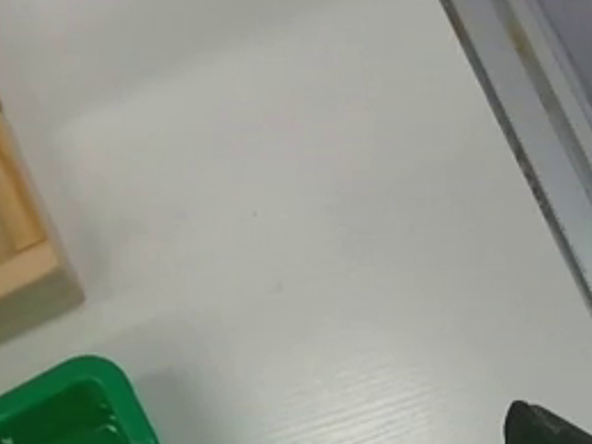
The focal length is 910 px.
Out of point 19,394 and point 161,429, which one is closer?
point 19,394

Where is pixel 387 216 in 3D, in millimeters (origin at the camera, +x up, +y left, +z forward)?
(2, -47, 471)

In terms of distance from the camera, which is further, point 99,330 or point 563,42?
point 563,42

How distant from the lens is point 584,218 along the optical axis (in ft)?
1.568

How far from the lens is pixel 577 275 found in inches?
18.34

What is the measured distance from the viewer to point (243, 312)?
45.1 cm

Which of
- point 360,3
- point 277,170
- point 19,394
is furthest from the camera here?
point 360,3

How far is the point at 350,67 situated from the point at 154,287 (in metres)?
0.161

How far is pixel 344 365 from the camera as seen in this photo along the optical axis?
0.441 m

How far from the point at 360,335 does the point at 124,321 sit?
11.8 cm

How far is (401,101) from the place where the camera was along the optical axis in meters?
0.495

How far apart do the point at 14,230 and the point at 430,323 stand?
20.5 centimetres

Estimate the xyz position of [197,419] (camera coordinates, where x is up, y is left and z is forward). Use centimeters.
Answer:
(-9.6, 4.8, 43.1)

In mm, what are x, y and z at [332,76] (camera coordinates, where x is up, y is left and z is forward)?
(77, -20, 501)

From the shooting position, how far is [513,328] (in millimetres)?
448

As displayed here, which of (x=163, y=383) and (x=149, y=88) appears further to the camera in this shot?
(x=149, y=88)

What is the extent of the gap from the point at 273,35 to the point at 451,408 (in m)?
0.225

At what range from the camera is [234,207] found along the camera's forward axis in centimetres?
47.3

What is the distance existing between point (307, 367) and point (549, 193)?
15.9 cm

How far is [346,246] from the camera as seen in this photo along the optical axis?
46.5cm

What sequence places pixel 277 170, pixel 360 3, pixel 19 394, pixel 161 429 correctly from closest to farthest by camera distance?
pixel 19 394 < pixel 161 429 < pixel 277 170 < pixel 360 3

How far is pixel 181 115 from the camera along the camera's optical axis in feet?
1.616

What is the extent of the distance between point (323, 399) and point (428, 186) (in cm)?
12.5
